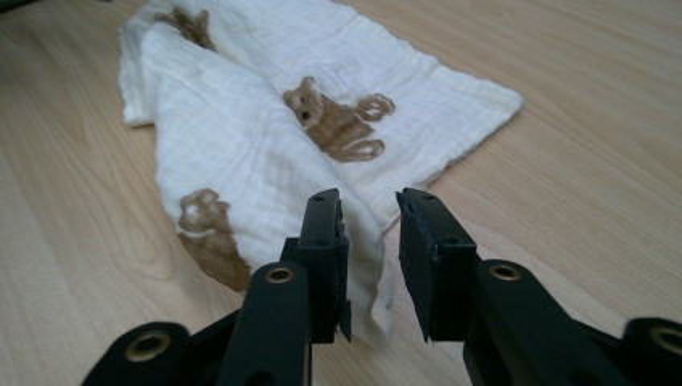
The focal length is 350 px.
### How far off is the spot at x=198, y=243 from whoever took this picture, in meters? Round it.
0.14 m from the camera.

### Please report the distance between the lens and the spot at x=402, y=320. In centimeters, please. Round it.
Looks like 15 cm.

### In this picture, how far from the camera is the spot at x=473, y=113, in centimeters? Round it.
Maybe 21 cm.

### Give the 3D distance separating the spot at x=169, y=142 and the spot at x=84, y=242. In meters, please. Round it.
They're about 0.07 m apart.

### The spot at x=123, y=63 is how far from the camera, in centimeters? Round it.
It's 23 cm away.

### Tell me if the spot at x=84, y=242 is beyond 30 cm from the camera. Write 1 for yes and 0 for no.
0

